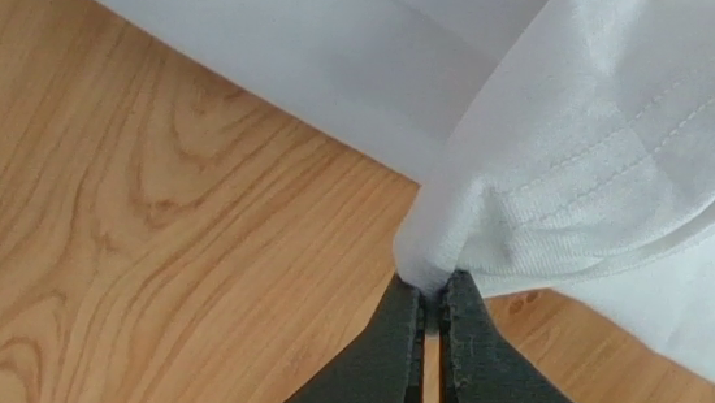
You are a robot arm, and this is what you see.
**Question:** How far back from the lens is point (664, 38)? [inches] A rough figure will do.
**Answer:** Roughly 6 inches.

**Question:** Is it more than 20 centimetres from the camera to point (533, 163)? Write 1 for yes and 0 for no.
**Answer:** 0

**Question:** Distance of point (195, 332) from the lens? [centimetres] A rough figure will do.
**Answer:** Roughly 23 centimetres.

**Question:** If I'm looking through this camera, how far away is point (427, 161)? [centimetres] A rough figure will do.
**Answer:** Roughly 20 centimetres.

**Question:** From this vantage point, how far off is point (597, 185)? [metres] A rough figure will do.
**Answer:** Roughly 0.14 metres.

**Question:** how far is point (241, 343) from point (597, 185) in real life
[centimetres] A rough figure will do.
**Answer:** Roughly 13 centimetres.

